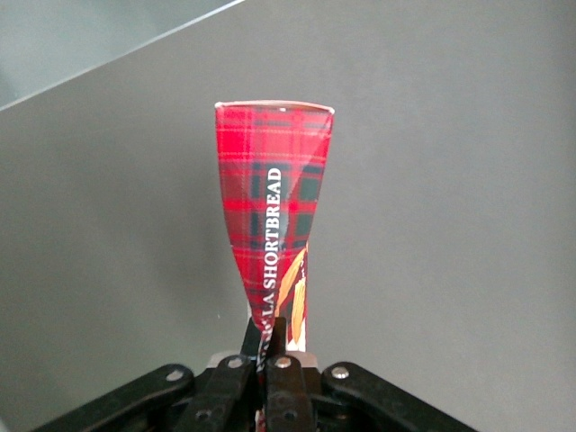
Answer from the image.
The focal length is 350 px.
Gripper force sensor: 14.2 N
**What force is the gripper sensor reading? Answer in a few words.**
14.2 N

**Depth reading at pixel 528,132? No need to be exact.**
~19 inches

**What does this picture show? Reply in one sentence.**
A black gripper is holding a red tartan shortbread package upright in front of a plain grey surface.

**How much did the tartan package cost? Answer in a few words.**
Can't tell from the photo.

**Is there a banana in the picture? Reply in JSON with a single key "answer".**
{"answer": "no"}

